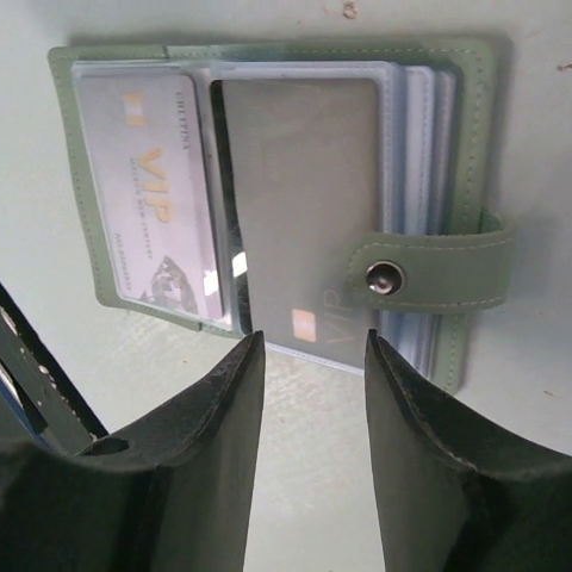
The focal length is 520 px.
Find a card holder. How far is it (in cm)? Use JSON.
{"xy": [439, 243], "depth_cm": 12.3}
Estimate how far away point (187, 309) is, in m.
0.199
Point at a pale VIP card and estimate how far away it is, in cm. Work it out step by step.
Location: (137, 101)
Edges: (131, 67), (171, 309)
Apparent size = √((171 - 131)² + (309 - 67)²) = 245 px
Actual size ≈ 8.8 cm
Distance from the camera = focal length × actual size / apparent size = 520 × 8.8 / 245 = 18.7 cm
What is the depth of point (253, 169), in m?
0.151
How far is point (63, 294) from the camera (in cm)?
25.6
